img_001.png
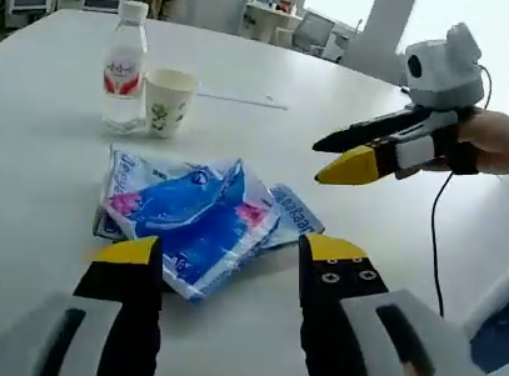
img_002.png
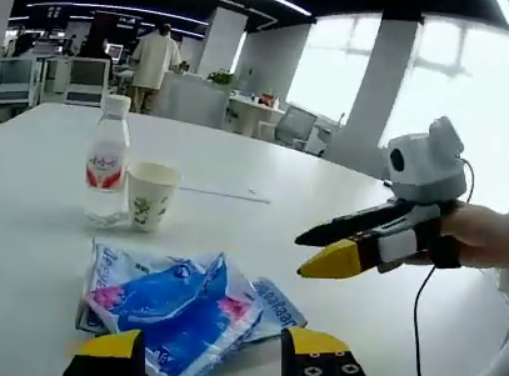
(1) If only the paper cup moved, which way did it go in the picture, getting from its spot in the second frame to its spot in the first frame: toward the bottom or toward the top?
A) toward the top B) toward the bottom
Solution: A)
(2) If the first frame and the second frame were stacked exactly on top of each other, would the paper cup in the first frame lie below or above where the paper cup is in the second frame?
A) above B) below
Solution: A)
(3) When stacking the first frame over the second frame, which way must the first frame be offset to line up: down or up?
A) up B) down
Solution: B)
